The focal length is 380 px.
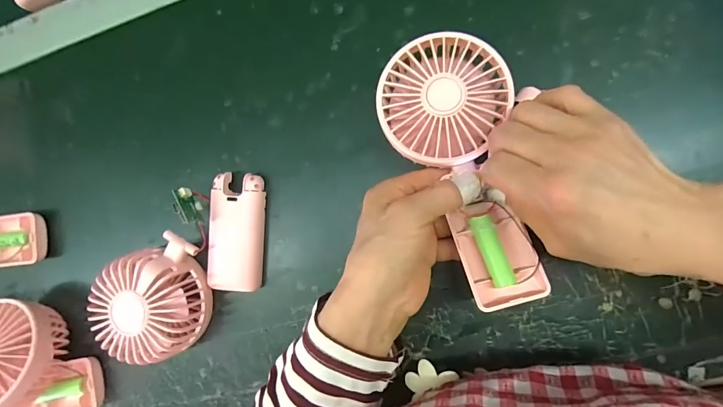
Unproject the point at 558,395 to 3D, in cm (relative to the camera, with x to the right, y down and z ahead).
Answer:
(11.3, 11.0, 21.8)

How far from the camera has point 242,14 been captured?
323mm

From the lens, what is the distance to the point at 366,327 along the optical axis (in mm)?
232

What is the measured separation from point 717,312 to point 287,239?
12.32 inches

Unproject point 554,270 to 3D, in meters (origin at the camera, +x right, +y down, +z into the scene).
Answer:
(0.143, 0.050, 0.280)

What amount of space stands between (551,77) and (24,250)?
46.4cm

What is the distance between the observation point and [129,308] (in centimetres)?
28.6

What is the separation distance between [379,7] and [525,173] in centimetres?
18.7

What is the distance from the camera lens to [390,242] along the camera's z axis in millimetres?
219

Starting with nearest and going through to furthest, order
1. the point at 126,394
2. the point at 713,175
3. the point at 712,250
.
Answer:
the point at 712,250 < the point at 713,175 < the point at 126,394

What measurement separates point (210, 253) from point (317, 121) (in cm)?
13.9

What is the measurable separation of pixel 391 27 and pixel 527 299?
0.224 metres

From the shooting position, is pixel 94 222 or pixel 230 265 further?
pixel 94 222

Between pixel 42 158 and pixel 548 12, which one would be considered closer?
pixel 548 12

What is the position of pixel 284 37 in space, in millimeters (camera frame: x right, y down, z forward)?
(-64, -139, 317)

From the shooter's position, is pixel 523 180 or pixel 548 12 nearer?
pixel 523 180

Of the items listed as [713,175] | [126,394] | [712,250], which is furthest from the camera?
[126,394]

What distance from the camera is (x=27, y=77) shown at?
1.165ft

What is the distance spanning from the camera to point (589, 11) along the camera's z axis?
0.280 m

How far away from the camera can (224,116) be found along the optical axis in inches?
12.85

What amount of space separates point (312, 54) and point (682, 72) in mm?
271

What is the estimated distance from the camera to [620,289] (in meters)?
0.271

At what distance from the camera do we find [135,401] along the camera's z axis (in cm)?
33.8
